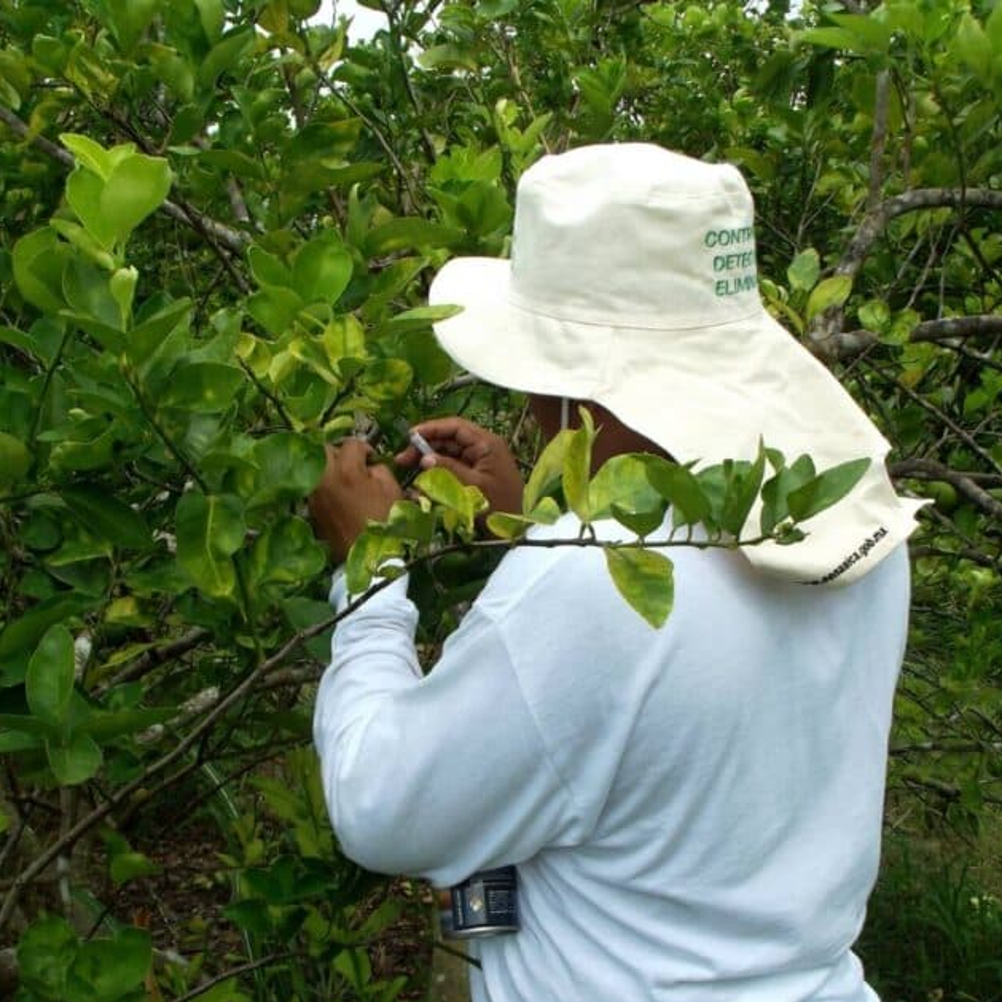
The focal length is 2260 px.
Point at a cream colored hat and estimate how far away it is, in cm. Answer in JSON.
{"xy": [666, 335], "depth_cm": 195.2}
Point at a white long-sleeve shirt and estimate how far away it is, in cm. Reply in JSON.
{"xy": [642, 825], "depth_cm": 197.0}
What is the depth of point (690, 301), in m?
1.951
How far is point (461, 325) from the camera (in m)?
1.984
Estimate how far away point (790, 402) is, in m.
1.992
